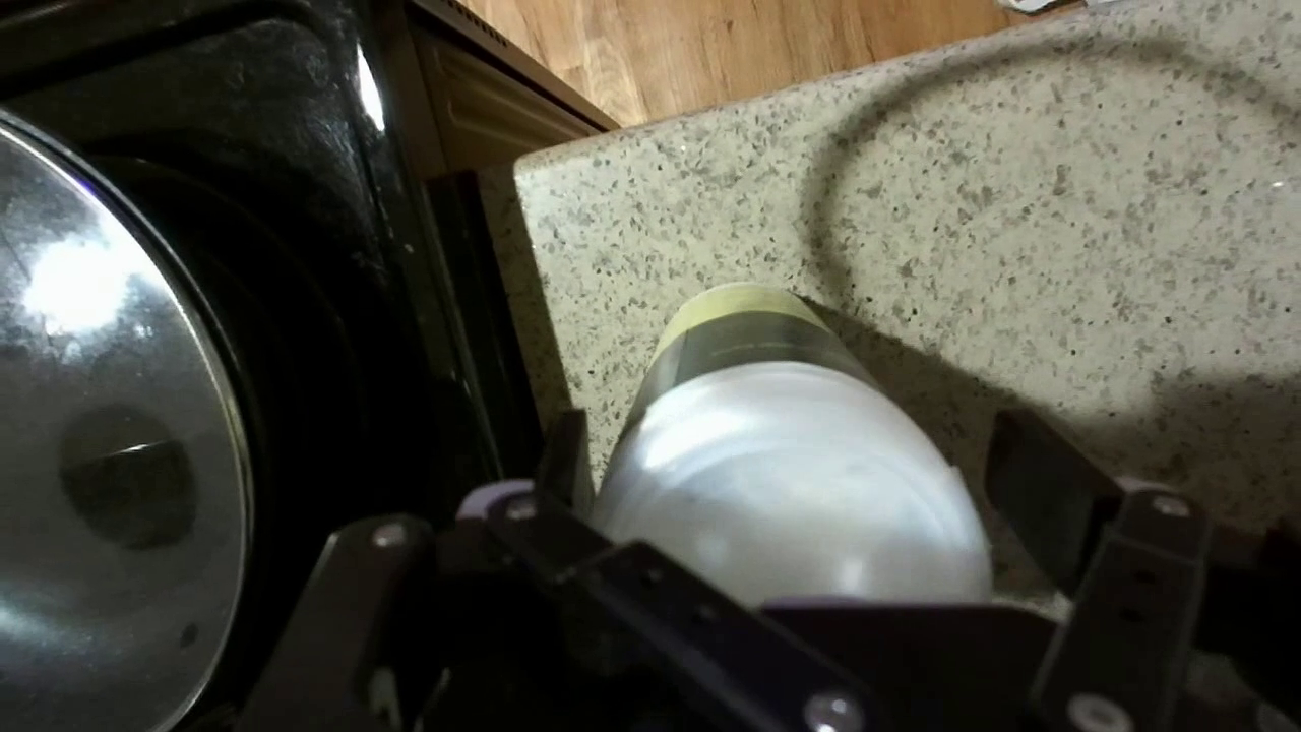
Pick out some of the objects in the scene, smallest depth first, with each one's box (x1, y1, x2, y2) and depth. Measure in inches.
1. black stove: [0, 0, 615, 725], 12.1 in
2. glass pot lid: [0, 113, 251, 731], 12.9 in

